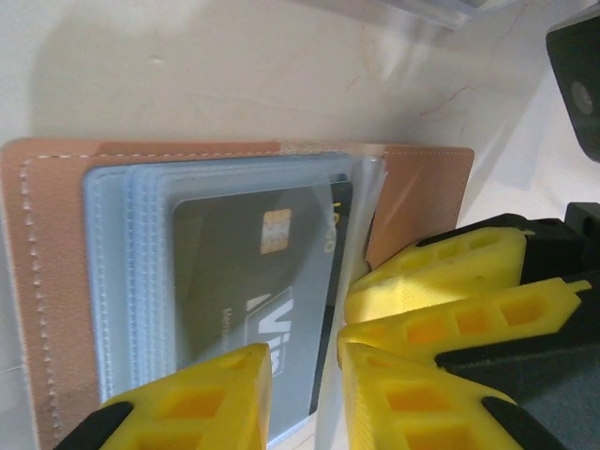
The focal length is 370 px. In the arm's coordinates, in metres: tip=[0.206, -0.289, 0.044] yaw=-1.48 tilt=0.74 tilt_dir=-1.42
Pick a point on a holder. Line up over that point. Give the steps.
Holder: at (47, 280)
Spot straight below the gripper: (275, 336)
Gap right in the image ≈ -0.045 m
Gap up in the image ≈ 0.033 m
Image right, in the arm's axes = (cos(yaw), sin(yaw)) = (cos(-1.48), sin(-1.48)) = (0.091, -0.996)
Image up, in the arm's axes = (-sin(yaw), cos(yaw)) = (0.996, 0.091)
Move = gap right × image right + gap up × image up = -0.045 × (0.091, -0.996) + 0.033 × (0.996, 0.091) = (0.029, 0.048) m
Target = tip + move = (0.206, -0.289) + (0.029, 0.048) = (0.235, -0.241) m
Length of the move = √(0.029² + 0.048²) = 0.056 m
Lined up to begin with (within 0.02 m)? 0.056 ≥ 0.02, so no
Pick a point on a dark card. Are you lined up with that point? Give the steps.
Dark card: at (234, 280)
Spot straight below the gripper: (275, 336)
Gap right in the image ≈ -0.011 m
Gap up in the image ≈ 0.023 m
Image right, in the arm's axes = (cos(yaw), sin(yaw)) = (cos(-1.48), sin(-1.48)) = (0.091, -0.996)
Image up, in the arm's axes = (-sin(yaw), cos(yaw)) = (0.996, 0.091)
Move = gap right × image right + gap up × image up = -0.011 × (0.091, -0.996) + 0.023 × (0.996, 0.091) = (0.022, 0.013) m
Target = tip + move = (0.206, -0.289) + (0.022, 0.013) = (0.228, -0.276) m
Length of the move = √(0.022² + 0.013²) = 0.026 m
Lined up (within 0.02 m)? 0.026 ≥ 0.02, so no
